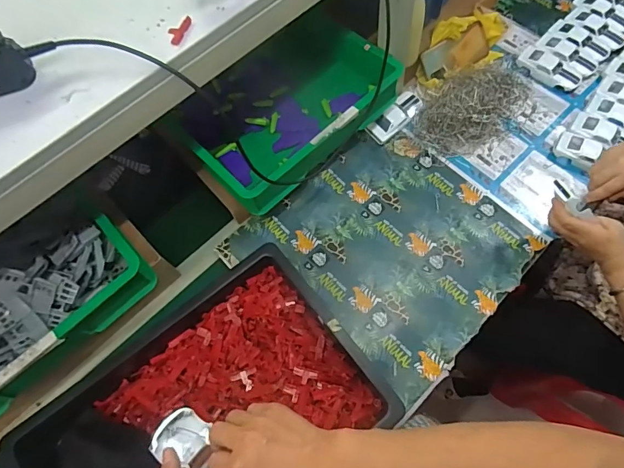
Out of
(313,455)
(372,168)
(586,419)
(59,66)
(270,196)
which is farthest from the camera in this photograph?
(586,419)

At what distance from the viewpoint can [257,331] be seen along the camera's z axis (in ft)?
2.20

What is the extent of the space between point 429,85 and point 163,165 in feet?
1.86

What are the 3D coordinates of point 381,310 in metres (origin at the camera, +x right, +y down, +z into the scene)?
(0.117, 0.126, 0.706)

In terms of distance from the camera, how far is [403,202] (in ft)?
2.55

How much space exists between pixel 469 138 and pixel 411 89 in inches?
6.68

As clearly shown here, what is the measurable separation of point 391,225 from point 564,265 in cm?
45.1

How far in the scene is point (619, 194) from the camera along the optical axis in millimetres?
642

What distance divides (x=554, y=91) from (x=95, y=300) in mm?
909

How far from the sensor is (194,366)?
26.53 inches

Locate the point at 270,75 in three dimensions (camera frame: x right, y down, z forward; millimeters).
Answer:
(-78, -306, 806)

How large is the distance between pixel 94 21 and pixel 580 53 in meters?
0.89

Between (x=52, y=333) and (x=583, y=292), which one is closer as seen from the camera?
(x=52, y=333)

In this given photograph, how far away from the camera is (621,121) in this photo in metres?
0.77

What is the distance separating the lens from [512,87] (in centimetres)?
84.0

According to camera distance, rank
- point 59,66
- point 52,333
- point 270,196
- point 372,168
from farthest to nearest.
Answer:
1. point 372,168
2. point 270,196
3. point 52,333
4. point 59,66

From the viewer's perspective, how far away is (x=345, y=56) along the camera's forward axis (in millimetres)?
770

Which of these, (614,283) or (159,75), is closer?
(159,75)

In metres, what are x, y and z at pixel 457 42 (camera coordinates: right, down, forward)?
(0.300, -0.392, 0.836)

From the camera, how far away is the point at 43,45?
0.46m

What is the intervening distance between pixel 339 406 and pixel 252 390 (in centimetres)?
13.3

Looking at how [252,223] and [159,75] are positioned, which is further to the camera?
[252,223]

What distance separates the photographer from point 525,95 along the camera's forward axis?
83.9 centimetres
